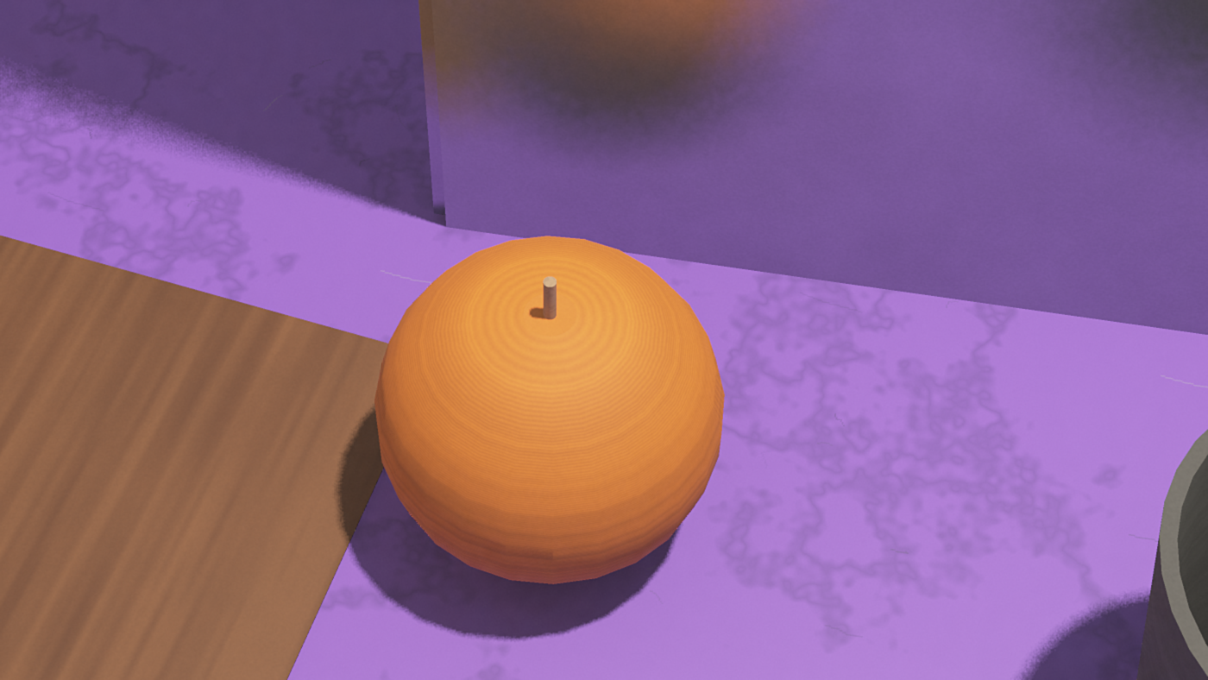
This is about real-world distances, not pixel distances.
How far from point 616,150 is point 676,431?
0.09 metres

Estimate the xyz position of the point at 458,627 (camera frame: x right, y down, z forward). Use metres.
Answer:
(-0.030, 0.059, 0.425)

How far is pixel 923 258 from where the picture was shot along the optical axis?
1.532 feet

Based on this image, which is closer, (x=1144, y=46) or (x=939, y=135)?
(x=1144, y=46)

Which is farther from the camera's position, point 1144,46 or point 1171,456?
point 1171,456

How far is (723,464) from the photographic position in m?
0.45

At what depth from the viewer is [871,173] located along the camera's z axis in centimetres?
44.7

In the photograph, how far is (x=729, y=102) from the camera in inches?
17.17

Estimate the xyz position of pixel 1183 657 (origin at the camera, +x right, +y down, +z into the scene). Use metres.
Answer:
(0.095, 0.052, 0.340)

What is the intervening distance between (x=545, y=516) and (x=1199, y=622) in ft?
0.43

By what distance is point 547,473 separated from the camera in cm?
38.5

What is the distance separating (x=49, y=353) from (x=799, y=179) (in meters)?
0.17

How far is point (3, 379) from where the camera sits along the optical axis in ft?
1.50

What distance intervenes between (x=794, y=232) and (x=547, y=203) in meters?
0.06

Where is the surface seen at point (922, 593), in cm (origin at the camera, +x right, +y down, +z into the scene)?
(6.6, 5.3, 43.2)

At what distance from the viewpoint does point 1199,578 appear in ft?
1.29

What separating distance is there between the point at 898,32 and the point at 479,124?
9.7 cm

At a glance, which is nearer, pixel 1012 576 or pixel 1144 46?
pixel 1144 46

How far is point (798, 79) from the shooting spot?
0.43 metres

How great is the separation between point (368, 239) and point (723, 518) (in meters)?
0.11

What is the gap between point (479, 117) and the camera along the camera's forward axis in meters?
0.45
